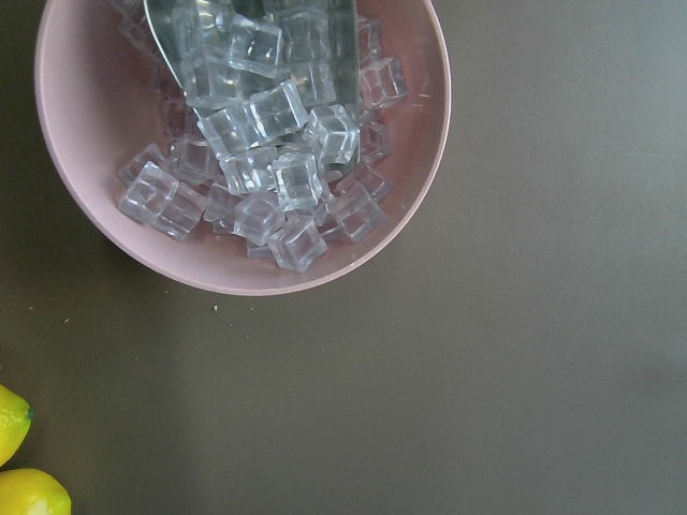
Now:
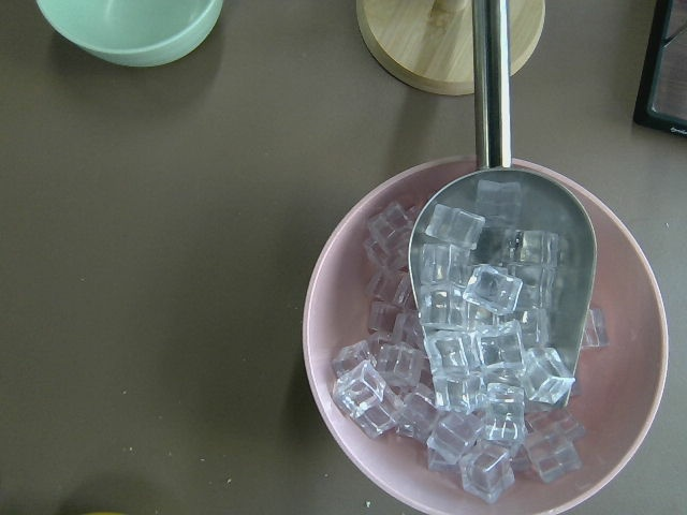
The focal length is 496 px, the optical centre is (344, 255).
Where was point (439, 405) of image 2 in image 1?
[232, 189]
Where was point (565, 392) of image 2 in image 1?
[355, 147]
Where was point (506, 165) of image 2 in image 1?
out of view
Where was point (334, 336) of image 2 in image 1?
[117, 146]
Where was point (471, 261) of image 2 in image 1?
[230, 20]
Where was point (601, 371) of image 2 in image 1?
[404, 124]
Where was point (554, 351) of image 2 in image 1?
[341, 108]
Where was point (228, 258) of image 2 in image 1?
out of view
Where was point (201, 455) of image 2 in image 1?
[27, 304]
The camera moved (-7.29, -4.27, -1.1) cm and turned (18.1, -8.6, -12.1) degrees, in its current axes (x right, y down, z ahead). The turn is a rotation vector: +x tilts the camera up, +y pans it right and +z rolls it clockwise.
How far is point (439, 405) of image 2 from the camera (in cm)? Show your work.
In image 1: (232, 189)
Lens distortion: small
With the camera's turn undone = (232, 189) rotated by (-18.1, 8.6, 12.1) degrees = (308, 332)
Shift in x = 308 - 439 = -131 px
Pixels from centre = 308 - 344 = -36 px
Depth = (focal length * move right - pixels from centre * move ahead) / shift = (496 * (-7.29) - (-36) * (-1.1)) / (-131) = (-3615.84 - 39.6) / (-131) = -3655.44 / (-131) = 27.9 cm
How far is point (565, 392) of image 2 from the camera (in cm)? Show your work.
In image 1: (355, 147)
Lens distortion: small
With the camera's turn undone = (355, 147) rotated by (-18.1, 8.6, 12.1) degrees = (435, 317)
Shift in x = 435 - 565 = -130 px
Pixels from centre = 435 - 344 = 91 px
Depth = (focal length * move right - pixels from centre * move ahead) / shift = (496 * (-7.29) - 91 * (-1.1)) / (-130) = (-3615.84 - (-100.1)) / (-130) = -3515.74 / (-130) = 27.0 cm
